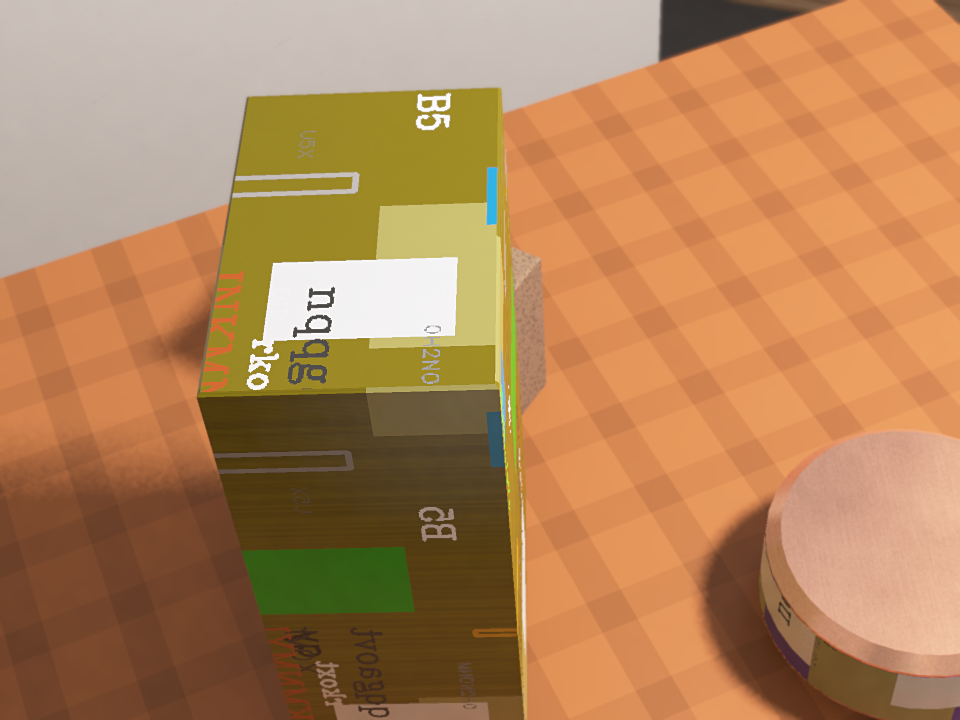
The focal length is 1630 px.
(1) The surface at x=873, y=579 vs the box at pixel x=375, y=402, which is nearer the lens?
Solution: the box at pixel x=375, y=402
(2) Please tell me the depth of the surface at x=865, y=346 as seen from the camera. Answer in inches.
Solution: 21.9 in
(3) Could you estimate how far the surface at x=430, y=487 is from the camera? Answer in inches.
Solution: 14.4 in
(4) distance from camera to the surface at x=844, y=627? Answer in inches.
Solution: 17.5 in
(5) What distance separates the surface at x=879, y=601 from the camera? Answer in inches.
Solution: 17.7 in
